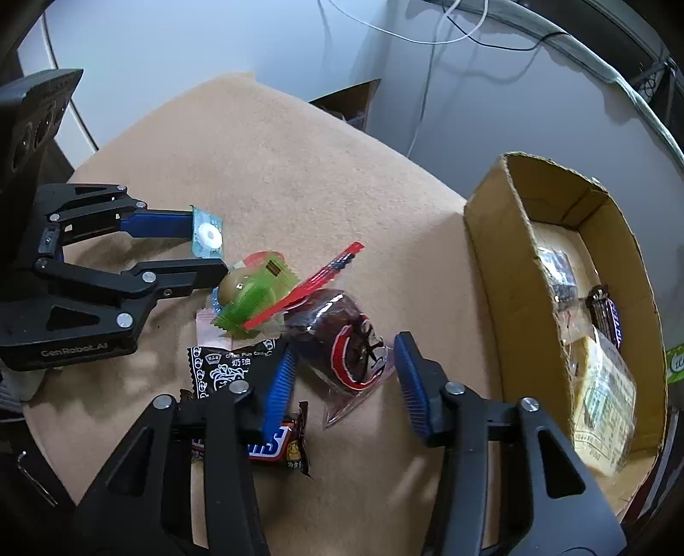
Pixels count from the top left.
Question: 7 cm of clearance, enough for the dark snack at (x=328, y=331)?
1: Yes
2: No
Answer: 1

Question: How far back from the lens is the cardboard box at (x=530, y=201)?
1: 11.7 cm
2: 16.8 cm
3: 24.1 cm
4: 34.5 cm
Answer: 2

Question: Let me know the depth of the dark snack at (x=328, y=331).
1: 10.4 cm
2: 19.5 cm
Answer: 1

